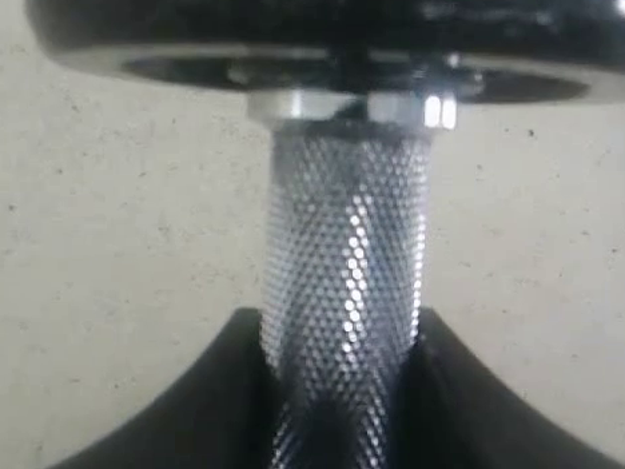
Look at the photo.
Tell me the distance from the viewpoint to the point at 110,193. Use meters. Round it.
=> Roughly 0.19 meters.
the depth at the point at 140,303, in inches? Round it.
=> Roughly 7 inches.
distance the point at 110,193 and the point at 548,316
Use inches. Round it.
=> Roughly 6 inches.
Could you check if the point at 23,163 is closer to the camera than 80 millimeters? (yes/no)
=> No.
